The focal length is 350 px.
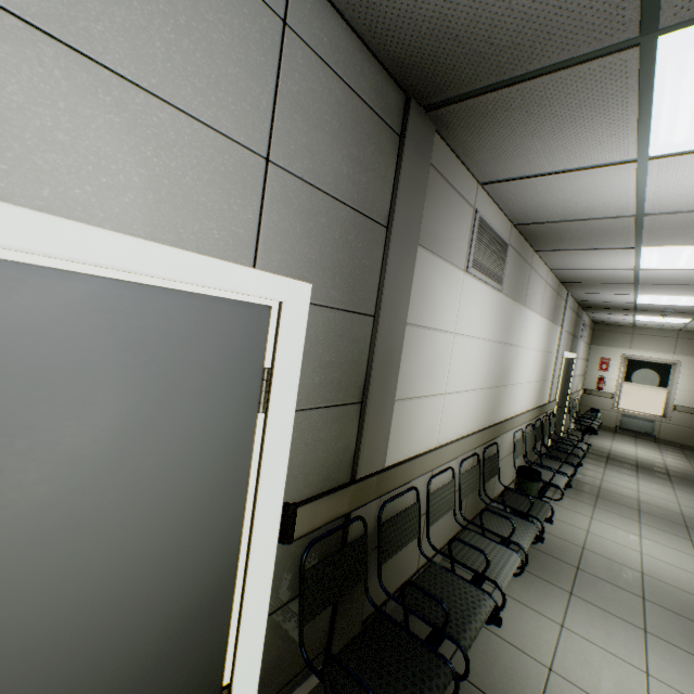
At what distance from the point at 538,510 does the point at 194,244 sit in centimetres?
398

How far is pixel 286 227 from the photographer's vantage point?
1390mm

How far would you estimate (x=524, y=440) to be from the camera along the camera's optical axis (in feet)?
18.0

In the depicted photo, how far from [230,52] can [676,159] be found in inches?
99.3

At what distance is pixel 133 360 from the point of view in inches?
40.1

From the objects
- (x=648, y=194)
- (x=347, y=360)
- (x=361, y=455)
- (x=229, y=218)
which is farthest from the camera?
(x=648, y=194)

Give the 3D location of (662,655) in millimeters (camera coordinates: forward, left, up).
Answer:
(2516, -2284, -2237)

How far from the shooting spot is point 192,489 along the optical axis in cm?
122

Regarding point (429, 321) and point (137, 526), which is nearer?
point (137, 526)

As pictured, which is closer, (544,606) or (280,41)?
(280,41)

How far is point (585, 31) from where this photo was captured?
4.42 ft

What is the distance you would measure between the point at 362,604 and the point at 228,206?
7.94ft

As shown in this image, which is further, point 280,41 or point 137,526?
point 280,41

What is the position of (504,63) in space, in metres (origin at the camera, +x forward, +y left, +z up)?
(1.55, -0.70, 1.26)

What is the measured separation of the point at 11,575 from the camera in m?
0.87

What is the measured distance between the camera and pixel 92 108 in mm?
878

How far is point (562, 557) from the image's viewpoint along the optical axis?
141 inches

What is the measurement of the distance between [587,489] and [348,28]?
6.72 metres

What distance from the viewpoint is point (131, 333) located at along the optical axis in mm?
1004

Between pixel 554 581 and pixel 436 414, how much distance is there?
204cm

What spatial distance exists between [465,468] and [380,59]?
336 centimetres

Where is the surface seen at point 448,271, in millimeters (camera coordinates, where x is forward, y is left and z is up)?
(2562, -749, 557)

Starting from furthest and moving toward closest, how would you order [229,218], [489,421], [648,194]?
[489,421] → [648,194] → [229,218]
